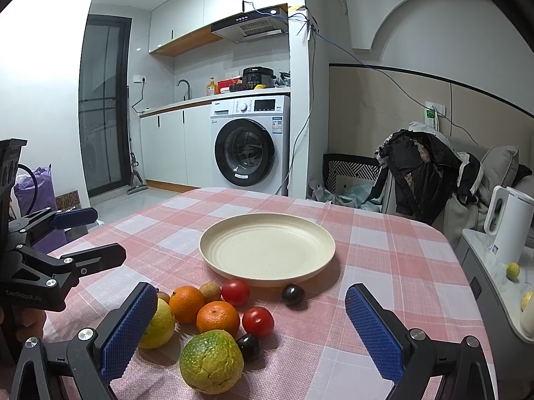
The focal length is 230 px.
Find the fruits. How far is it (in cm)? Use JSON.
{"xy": [217, 323], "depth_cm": 17.7}
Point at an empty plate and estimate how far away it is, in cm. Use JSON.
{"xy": [267, 250], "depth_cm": 33.2}
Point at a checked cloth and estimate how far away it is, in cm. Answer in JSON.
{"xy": [334, 374], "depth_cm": 14.7}
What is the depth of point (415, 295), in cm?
22.0
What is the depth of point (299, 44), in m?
1.349
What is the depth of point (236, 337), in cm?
19.1
